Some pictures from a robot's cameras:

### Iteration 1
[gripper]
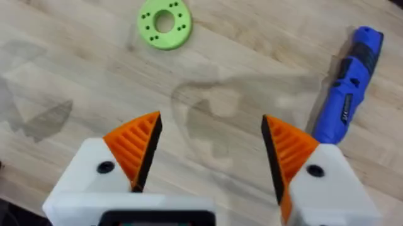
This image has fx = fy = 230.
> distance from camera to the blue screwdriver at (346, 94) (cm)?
I'd estimate 36.4 cm.
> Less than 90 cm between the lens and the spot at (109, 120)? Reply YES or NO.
YES

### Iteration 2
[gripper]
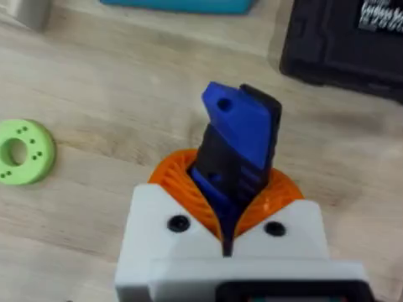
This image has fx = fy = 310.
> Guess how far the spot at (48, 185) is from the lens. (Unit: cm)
It's 43.7 cm away.
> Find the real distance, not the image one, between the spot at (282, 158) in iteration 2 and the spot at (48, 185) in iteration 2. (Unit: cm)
roughly 32.5 cm
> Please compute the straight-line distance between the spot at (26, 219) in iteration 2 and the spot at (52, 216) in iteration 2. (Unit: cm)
Somewhere around 3.6 cm.

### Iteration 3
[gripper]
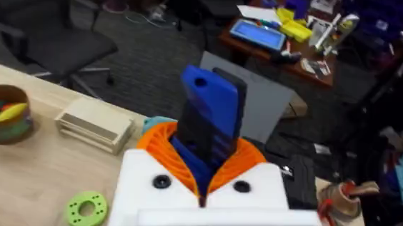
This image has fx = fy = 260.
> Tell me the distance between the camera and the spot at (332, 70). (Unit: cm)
Maybe 153.2 cm.

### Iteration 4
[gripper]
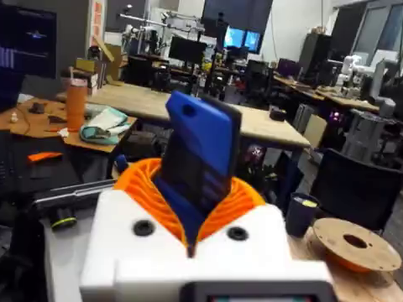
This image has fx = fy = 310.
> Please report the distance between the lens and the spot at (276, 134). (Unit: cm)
Roughly 226.0 cm from the viewpoint.
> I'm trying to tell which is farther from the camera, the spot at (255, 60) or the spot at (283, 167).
The spot at (255, 60) is further away.
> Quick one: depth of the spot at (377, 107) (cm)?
Close to 361.1 cm.
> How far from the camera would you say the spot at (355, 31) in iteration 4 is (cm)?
Depth: 576.1 cm.
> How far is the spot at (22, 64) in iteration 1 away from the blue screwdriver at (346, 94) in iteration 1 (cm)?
56.5 cm or so.
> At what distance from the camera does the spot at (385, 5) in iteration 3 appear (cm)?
Approximately 343.1 cm.
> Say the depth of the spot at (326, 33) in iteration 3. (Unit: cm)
158.7 cm, roughly.
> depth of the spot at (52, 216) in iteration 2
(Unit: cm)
That's 43.7 cm.
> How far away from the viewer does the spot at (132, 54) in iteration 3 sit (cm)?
I'd estimate 254.5 cm.
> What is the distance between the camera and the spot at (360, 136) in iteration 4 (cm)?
The camera is 351.9 cm from the spot at (360, 136) in iteration 4.
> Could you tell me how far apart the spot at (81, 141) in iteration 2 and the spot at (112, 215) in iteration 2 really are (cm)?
The distance is about 11.2 cm.
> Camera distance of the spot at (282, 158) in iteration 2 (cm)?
The spot at (282, 158) in iteration 2 sits about 41.6 cm away.
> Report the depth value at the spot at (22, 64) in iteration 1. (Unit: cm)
The spot at (22, 64) in iteration 1 sits about 42.3 cm away.
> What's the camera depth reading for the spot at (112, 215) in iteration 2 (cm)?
Maybe 43.1 cm.
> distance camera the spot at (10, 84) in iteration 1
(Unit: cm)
42.8 cm, roughly.
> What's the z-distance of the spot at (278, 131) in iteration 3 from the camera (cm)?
The spot at (278, 131) in iteration 3 sits about 229.3 cm away.
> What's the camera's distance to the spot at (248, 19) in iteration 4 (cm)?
Depth: 602.8 cm.
